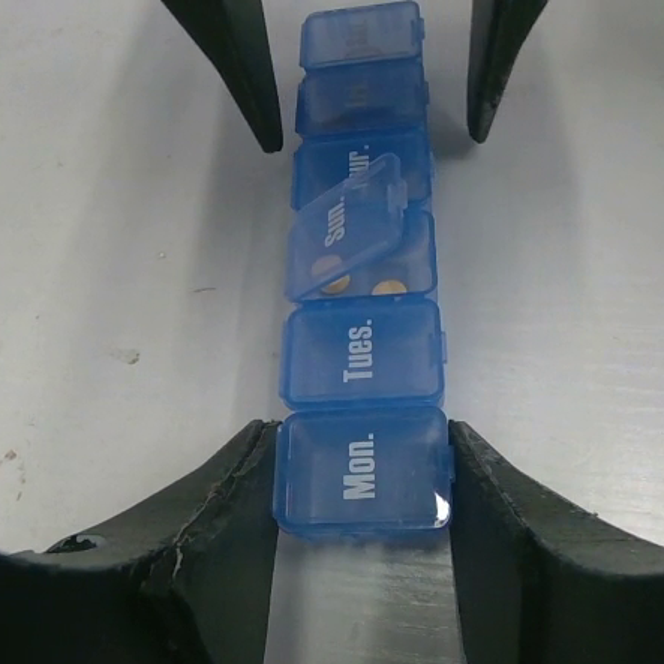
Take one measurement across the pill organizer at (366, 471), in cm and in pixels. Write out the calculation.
Actual size ~ 2.7 cm
Opposite edges: (359, 411), (365, 532)
Size in the image = sqrt((365 - 359)**2 + (532 - 411)**2) = 121 px
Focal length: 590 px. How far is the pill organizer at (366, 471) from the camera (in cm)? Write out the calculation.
Depth = focal length * actual size / size in the image = 590 * 2.7 / 121 = 13.2 cm
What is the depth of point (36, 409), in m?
0.171
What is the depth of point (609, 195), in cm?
18.0
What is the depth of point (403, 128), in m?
0.169
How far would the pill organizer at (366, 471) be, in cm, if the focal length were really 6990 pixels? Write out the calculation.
Depth = focal length * actual size / size in the image = 6990 * 2.7 / 121 = 156.0 cm
